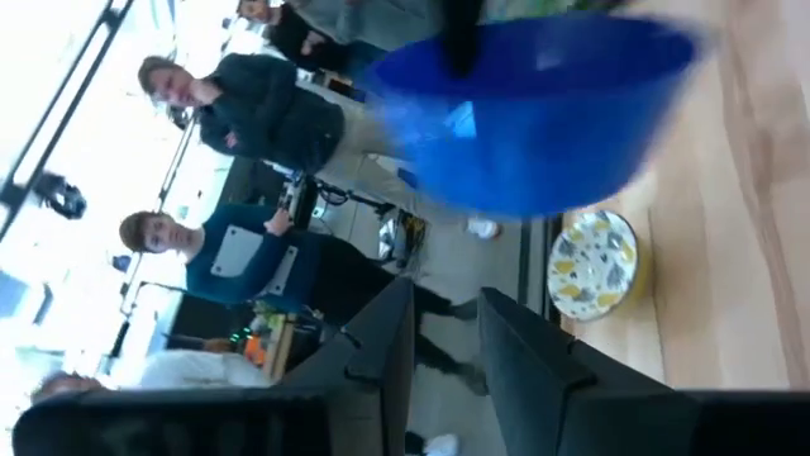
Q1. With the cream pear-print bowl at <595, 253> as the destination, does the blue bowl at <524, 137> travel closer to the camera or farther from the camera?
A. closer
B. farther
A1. B

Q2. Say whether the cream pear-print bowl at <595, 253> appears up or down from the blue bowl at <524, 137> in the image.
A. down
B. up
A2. A

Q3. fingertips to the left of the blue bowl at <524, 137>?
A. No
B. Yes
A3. B

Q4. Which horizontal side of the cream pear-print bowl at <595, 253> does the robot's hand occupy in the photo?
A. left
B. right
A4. A

